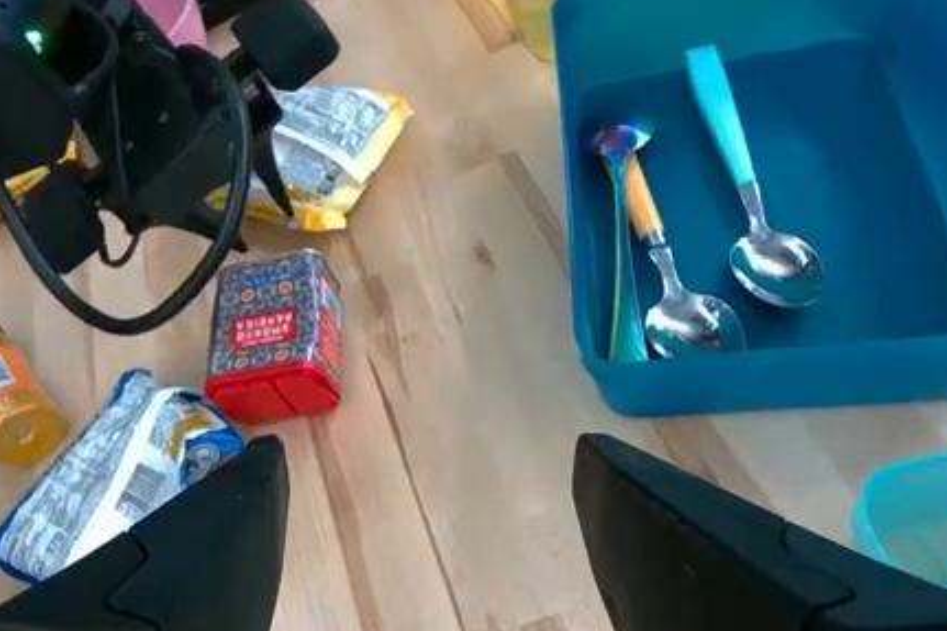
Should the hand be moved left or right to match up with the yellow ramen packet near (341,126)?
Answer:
left
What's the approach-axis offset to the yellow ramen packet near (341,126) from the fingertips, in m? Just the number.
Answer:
0.386
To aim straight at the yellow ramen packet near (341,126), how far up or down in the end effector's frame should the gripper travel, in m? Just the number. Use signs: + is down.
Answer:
-0.031
